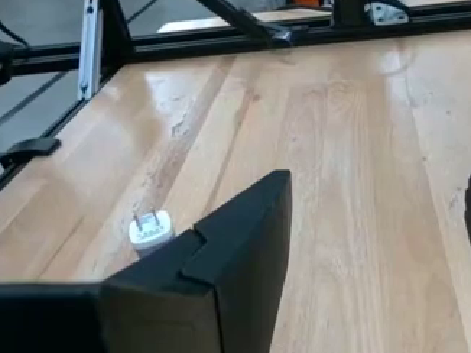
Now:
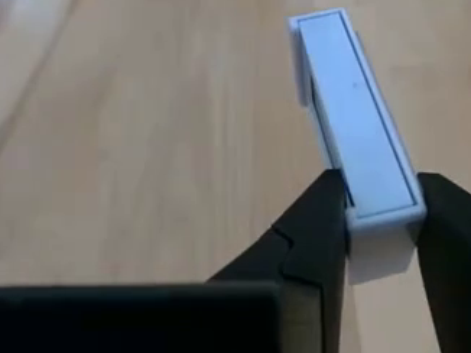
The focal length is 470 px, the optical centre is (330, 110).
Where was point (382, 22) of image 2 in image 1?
[470, 124]
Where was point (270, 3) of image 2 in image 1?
[379, 118]
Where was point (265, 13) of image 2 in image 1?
[376, 126]
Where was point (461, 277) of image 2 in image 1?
on the gripper
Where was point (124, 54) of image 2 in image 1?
[276, 162]
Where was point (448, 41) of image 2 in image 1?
out of view
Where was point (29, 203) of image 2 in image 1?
hidden
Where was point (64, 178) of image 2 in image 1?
hidden
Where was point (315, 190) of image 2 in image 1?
on the gripper
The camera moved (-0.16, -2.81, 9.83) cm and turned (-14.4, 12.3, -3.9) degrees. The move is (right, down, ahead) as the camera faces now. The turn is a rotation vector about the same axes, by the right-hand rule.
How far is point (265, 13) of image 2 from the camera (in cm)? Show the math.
Match in image 1: (376, 126)
Lens distortion: small
Without the rotation = (376, 126) rotated by (14.4, -12.3, 3.9) degrees = (277, 5)
Shift in x = 277 − 265 = 12 px
Pixels from centre = 277 − 330 = -53 px
Depth = (focal length × move right − pixels from centre × move ahead) ÷ shift = (470 × (-0.16) − (-53) × 9.83) ÷ 12 = (-75.2 − (-520.99)) ÷ 12 = 445.79 ÷ 12 = 37.1 cm
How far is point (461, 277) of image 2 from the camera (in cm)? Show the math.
Match in image 1: it moves with the camera, so can't triangulate
Depth by eye ≈ 7.2 cm
